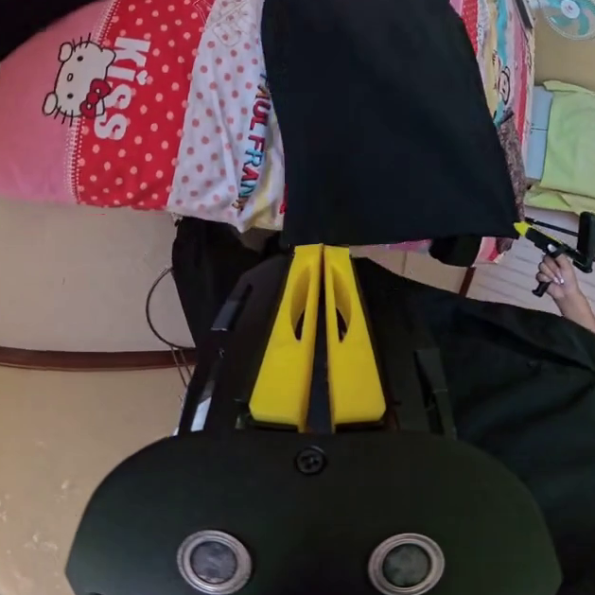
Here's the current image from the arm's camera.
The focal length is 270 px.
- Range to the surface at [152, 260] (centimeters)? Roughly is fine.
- 95 cm from the camera.
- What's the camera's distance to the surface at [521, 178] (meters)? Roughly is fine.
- Roughly 0.84 m.
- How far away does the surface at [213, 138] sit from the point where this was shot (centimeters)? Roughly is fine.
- The depth is 27 cm.
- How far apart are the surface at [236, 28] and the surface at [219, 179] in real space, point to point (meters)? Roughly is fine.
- It comes to 0.20 m.
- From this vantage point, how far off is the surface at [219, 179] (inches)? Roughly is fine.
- Depth: 12 in.
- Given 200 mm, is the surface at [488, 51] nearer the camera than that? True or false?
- False
